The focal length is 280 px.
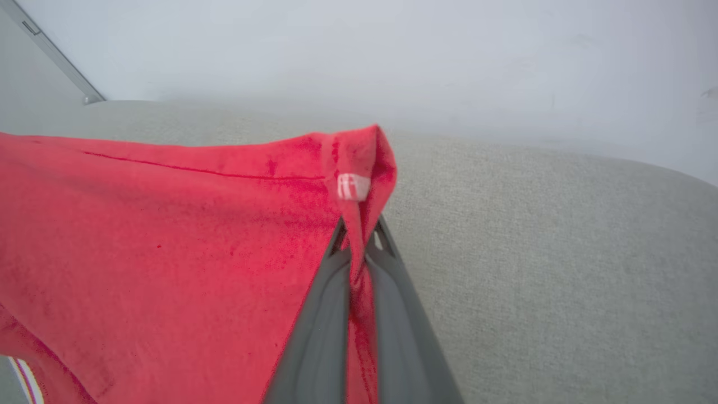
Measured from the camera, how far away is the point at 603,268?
0.23 metres

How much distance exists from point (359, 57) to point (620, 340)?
49.4 cm

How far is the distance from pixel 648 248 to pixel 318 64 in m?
0.53

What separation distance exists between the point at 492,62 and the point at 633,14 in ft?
0.56

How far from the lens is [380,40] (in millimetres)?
445

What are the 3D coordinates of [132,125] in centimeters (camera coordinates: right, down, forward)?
(-38.0, -12.2, 45.0)

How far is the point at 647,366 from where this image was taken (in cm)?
18.4

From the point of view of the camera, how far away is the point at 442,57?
1.431ft

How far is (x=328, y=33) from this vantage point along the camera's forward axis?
18.18 inches

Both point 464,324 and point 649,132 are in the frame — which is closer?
point 464,324

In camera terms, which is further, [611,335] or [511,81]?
[511,81]

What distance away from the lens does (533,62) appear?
39.9cm

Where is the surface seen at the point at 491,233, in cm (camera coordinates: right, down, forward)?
(12.7, 3.4, 25.7)

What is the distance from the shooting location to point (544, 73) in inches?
15.99

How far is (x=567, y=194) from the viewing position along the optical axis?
283mm

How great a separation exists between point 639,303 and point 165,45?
2.852 feet

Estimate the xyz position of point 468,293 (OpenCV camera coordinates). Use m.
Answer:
(0.091, 0.079, 0.224)

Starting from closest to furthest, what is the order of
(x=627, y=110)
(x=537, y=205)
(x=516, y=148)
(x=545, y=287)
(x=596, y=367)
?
1. (x=596, y=367)
2. (x=545, y=287)
3. (x=537, y=205)
4. (x=516, y=148)
5. (x=627, y=110)

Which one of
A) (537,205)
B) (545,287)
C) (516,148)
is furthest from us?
(516,148)

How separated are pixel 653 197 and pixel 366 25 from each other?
0.44 metres

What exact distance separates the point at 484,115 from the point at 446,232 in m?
0.33

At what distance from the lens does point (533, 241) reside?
9.79 inches

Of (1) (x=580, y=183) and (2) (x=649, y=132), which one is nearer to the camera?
(1) (x=580, y=183)
